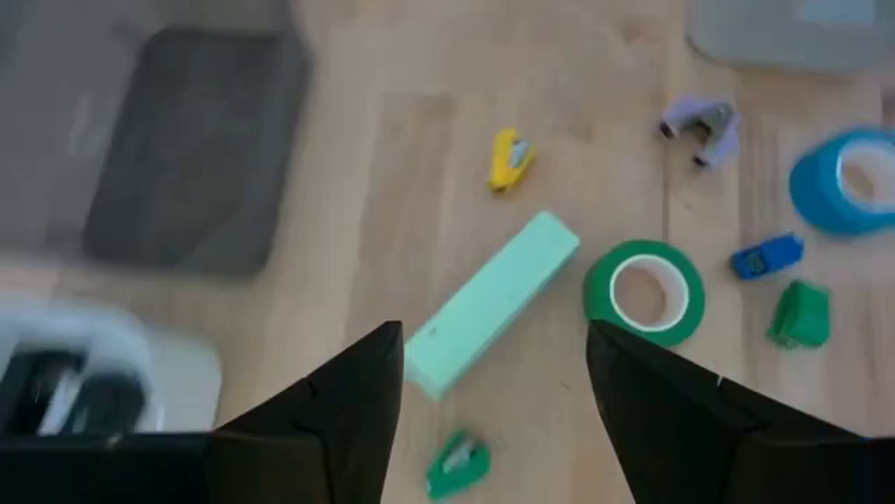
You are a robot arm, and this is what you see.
Compared with panning left, does panning the camera right carry more or less chance of the green tape near [643, 291] blocking the middle of the view?
more
From the camera's viewpoint, should the green tape near [643, 291] be moved left or right to close the sideways gap to the mint-green stapler near [456, 471]?
left
